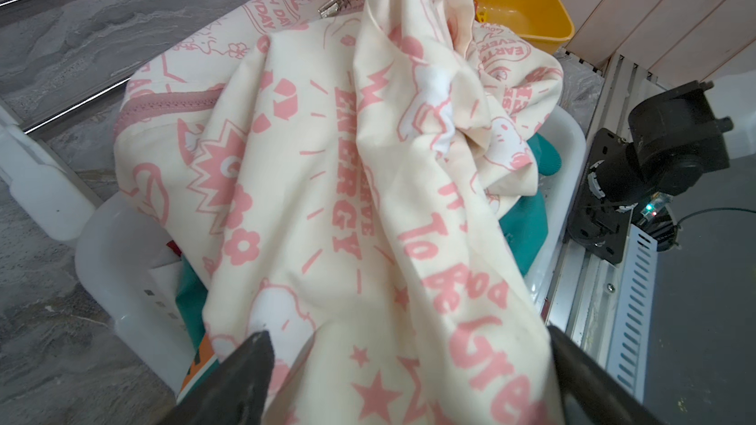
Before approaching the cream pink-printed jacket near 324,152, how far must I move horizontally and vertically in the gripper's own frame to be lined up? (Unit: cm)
The gripper should go 3.3 centimetres left and 3.8 centimetres up.

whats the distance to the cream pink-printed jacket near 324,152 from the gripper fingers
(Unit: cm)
Estimated at 7.0 centimetres.

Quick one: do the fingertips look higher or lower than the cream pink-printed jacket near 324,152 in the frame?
In the frame, the fingertips appear lower than the cream pink-printed jacket near 324,152.

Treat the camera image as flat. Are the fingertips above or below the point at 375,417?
The fingertips appear above the point at 375,417 in the camera image.

